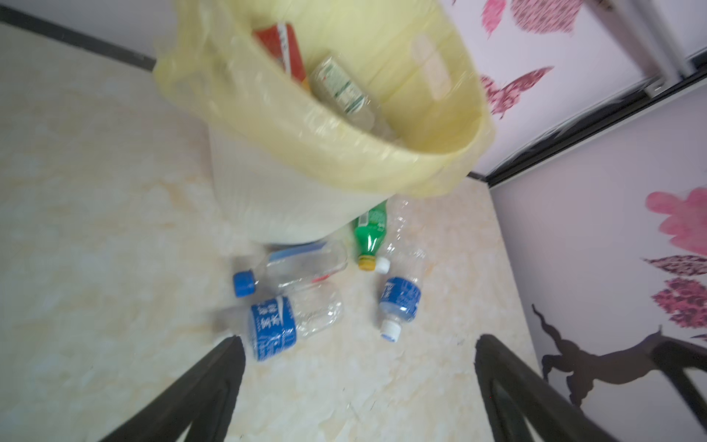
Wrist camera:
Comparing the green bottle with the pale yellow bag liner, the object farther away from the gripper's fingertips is the green bottle.
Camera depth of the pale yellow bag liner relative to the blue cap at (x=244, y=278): closer.
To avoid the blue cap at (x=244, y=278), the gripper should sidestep right.
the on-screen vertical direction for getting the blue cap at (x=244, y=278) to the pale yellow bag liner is up
